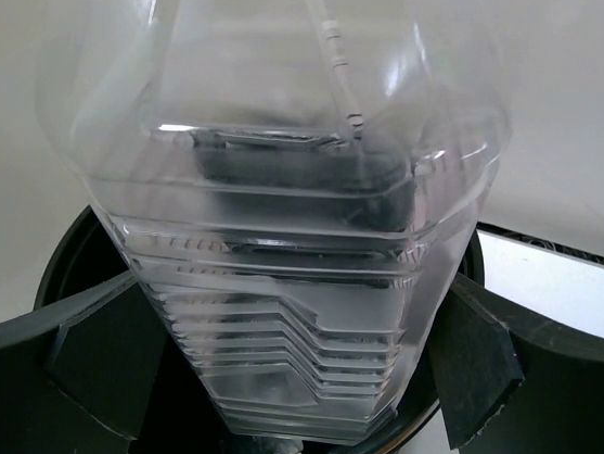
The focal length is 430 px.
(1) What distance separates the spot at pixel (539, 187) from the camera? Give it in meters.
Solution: From the viewpoint of this photo, the spot at pixel (539, 187) is 0.522 meters away.
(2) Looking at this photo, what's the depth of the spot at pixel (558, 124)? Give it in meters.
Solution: In this image, the depth of the spot at pixel (558, 124) is roughly 0.454 meters.
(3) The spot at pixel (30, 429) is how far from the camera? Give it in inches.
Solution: The spot at pixel (30, 429) lies at roughly 3.0 inches from the camera.
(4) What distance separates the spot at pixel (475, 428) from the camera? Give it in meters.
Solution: The spot at pixel (475, 428) appears at a camera distance of 0.094 meters.
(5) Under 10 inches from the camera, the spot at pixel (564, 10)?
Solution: no
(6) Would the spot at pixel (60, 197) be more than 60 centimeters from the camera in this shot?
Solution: no
